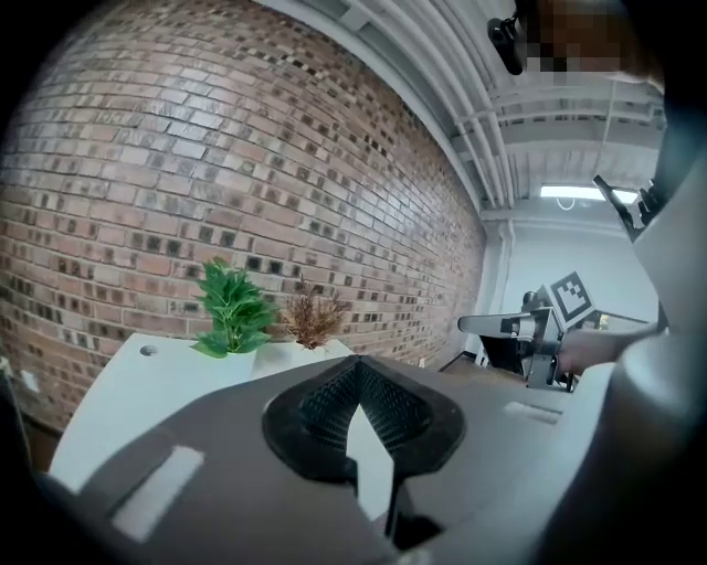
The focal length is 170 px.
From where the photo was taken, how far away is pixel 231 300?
326 millimetres

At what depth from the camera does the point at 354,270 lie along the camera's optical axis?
773mm

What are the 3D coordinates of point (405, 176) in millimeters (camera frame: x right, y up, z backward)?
(309, 639, -907)

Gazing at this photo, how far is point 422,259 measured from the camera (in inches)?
45.38

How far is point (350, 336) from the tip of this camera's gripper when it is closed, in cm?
75.5

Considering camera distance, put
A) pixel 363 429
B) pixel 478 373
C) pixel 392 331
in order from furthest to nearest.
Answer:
pixel 478 373
pixel 392 331
pixel 363 429

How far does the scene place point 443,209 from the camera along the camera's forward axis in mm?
1280

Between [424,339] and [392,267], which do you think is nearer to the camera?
[392,267]

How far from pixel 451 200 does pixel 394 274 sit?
1.074m

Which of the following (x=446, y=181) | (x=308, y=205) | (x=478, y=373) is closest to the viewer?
(x=308, y=205)

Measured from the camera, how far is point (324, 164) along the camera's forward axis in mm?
588

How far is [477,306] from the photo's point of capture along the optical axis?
2.672m

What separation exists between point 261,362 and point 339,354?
0.299 m

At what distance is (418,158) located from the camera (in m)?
0.971

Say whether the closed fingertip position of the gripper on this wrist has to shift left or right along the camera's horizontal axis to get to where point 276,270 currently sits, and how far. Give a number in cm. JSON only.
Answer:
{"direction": "left", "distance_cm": 28.6}

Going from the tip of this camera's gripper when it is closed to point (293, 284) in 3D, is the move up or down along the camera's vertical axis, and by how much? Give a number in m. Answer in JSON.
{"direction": "up", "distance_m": 0.035}

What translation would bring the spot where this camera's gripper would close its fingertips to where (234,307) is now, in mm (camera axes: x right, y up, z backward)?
(-268, -7, -200)

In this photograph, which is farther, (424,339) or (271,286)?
(424,339)

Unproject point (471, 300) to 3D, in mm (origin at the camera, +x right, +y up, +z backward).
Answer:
(1847, -343, -2349)

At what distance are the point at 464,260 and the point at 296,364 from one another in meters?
2.091

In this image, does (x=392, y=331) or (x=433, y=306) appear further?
(x=433, y=306)

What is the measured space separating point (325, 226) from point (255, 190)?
28.8 cm

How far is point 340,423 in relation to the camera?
83 mm

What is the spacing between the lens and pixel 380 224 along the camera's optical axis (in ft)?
2.739

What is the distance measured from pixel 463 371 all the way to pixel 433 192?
2465 mm

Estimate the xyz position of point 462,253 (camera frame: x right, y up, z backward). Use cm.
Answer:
(123.4, 30.4, -172.9)

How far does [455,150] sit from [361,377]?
2241 mm
